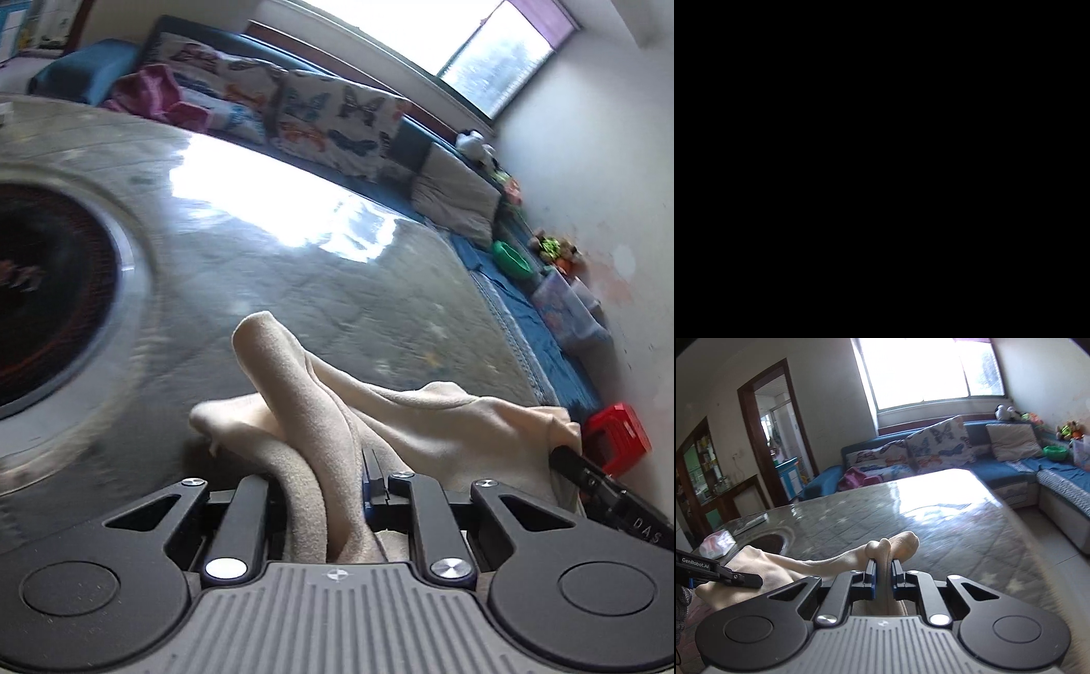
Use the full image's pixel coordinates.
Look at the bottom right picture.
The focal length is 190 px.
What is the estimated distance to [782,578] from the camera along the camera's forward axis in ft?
0.691

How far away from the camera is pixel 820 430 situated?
74.99 inches

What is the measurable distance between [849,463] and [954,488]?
5.057 ft

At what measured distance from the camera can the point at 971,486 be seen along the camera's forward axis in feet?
1.417

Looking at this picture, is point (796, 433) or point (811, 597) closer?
point (811, 597)

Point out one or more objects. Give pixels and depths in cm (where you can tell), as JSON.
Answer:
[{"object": "bright window", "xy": [934, 371]}, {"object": "cloth", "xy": [891, 547]}, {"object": "blue sofa", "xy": [999, 467], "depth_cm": 136.5}, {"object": "tissue pack", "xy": [717, 545]}, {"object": "flat remote", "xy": [753, 523], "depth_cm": 59.7}]

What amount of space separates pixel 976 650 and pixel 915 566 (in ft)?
0.738

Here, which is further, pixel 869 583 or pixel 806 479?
pixel 806 479

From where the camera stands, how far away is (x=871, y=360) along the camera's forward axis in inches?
80.24

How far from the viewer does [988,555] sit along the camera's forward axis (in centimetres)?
23.5

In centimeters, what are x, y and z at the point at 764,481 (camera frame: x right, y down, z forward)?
(-160.0, -48.7, 223.4)

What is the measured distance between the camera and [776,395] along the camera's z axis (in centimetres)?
320.2

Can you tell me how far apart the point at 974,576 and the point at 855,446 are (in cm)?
188.5

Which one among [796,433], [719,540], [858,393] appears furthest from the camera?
[796,433]

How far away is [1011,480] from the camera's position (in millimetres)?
1189

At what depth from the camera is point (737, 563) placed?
0.207 metres

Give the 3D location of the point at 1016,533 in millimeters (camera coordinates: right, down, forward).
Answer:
(210, 25, 250)

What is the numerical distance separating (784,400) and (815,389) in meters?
2.531
